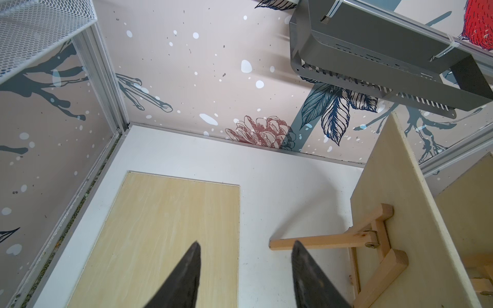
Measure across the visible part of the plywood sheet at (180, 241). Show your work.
Physical size ≈ 29.4 cm
Edge pixels: (97, 240), (238, 242)
Size in the image = √((238 - 97)² + (242 - 240)²) = 141 px
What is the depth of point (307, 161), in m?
0.646
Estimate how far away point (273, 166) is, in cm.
59.0
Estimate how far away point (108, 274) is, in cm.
32.8
